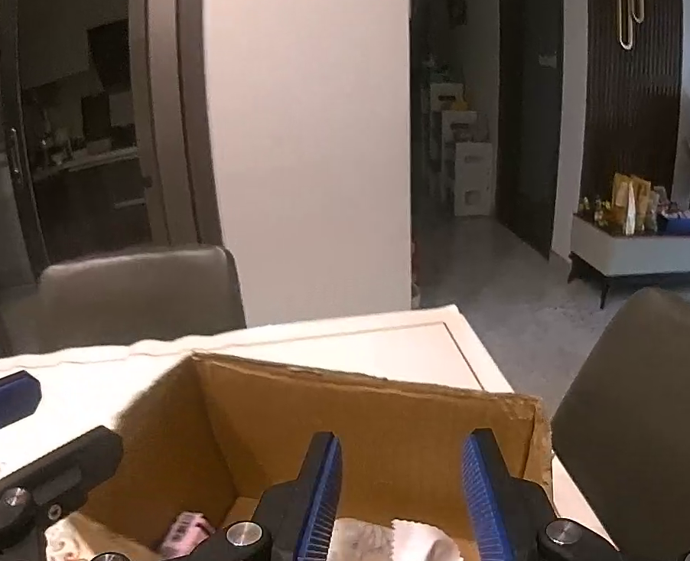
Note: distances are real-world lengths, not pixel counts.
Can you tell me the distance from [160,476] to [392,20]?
1310 mm

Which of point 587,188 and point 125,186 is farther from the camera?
point 125,186

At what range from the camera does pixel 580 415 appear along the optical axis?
0.454 m

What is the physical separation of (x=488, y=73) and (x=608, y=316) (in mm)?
2159

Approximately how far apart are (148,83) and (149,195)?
1.333 feet

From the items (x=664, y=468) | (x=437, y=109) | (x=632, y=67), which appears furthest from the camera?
(x=437, y=109)

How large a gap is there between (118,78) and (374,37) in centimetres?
279.0

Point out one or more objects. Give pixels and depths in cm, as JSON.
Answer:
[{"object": "pink tissue pack", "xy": [188, 532], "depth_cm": 27.5}, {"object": "open cardboard box", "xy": [349, 413], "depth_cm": 27.8}]

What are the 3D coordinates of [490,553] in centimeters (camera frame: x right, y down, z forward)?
(2.7, 5.3, 7.7)

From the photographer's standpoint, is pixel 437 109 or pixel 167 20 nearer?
pixel 167 20

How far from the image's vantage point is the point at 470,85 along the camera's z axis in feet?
11.642

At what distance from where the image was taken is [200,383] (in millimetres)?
312

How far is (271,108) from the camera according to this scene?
1291 mm

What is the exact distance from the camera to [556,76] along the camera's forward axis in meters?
2.377

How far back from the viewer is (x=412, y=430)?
0.876 ft

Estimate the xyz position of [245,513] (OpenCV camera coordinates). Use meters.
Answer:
(-0.085, 0.184, 0.341)

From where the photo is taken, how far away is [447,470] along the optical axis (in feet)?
0.889

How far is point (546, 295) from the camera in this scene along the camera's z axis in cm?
230.4
